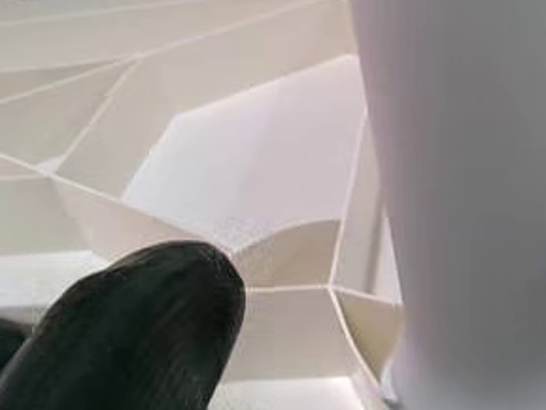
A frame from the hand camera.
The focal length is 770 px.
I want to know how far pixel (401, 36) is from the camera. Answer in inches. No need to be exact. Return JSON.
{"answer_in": 4}
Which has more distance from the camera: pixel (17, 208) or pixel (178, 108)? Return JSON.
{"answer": "pixel (178, 108)"}
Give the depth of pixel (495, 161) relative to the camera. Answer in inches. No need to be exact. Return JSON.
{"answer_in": 4}
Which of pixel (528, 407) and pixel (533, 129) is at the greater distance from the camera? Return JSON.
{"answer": "pixel (528, 407)"}
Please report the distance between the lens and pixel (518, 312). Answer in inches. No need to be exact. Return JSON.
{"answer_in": 4}
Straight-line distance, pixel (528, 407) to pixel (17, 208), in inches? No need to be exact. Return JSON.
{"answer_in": 8}
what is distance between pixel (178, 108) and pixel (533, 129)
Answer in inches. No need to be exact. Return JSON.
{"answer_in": 11}
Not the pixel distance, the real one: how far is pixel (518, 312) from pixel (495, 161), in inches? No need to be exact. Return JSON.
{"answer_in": 1}
